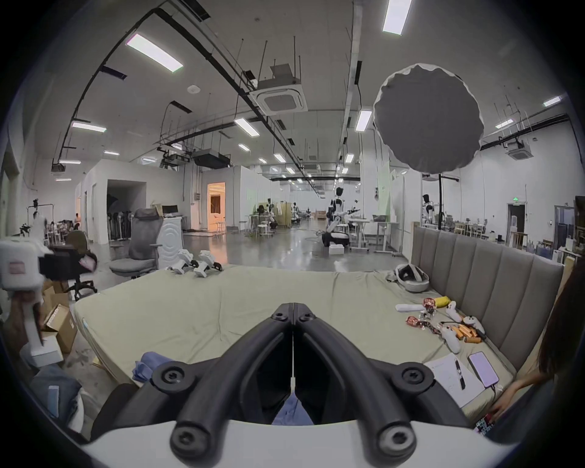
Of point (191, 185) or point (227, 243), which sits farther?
point (191, 185)

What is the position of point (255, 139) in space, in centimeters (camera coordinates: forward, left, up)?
(743.4, 180.7, 455.6)

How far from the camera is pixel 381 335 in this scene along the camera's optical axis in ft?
1.707

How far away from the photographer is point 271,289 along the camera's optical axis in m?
0.957

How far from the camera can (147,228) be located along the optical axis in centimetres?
168.2

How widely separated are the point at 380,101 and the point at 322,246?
12.754ft

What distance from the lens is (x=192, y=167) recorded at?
22.662 feet

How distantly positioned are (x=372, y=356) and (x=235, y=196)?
7.755m

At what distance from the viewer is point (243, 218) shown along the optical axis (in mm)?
7448

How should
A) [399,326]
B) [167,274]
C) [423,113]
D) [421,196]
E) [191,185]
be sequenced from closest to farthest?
[399,326], [423,113], [167,274], [421,196], [191,185]

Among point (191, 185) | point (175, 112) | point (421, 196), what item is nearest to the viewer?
point (421, 196)

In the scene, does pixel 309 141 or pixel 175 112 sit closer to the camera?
pixel 175 112

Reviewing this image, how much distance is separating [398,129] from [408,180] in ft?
7.976

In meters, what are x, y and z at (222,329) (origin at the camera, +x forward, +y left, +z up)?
(0.565, 0.268, -0.363)

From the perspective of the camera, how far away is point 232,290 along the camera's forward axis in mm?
920

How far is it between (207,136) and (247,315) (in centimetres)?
866.3

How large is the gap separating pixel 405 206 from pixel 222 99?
6.749 metres

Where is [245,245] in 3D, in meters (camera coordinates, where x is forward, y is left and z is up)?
(4.912, 1.384, -0.312)

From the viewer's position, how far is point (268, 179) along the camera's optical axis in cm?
828.6

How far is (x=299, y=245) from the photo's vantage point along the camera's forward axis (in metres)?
4.853

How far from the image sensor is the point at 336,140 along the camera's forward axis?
25.490ft

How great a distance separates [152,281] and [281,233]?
6047 millimetres

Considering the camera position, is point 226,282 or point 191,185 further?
point 191,185
